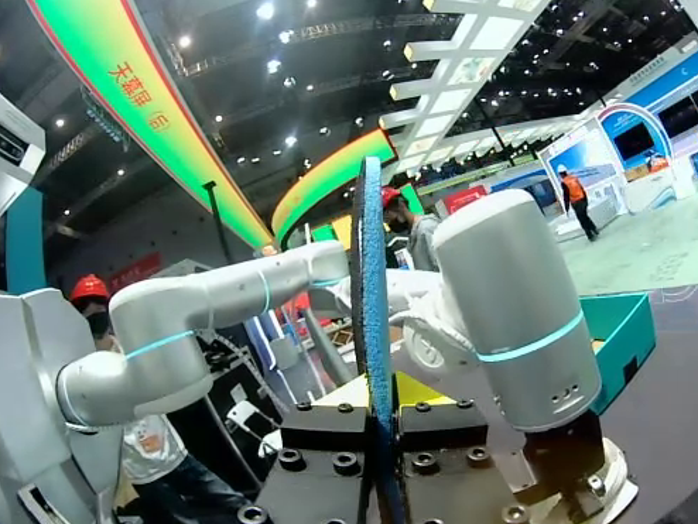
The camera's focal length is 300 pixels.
Comparing pixel (x=264, y=105) and pixel (x=506, y=318), the smaller distance from the camera belongs to pixel (x=506, y=318).
From the viewpoint of this photo, pixel (x=488, y=113) is 7.79 m away.
Comparing pixel (x=582, y=417) and pixel (x=454, y=384), the smaller distance from the camera belongs to pixel (x=582, y=417).
From the lens, pixel (x=174, y=137) is about 4.95 m away.
Taking depth into account, pixel (x=506, y=318) and pixel (x=582, y=417) are 0.12 m apart.
From where the picture was taken, pixel (x=197, y=72) is about 4.40 m away.
Taking depth into account, pixel (x=454, y=384) and pixel (x=174, y=137) are 6.34 m apart.
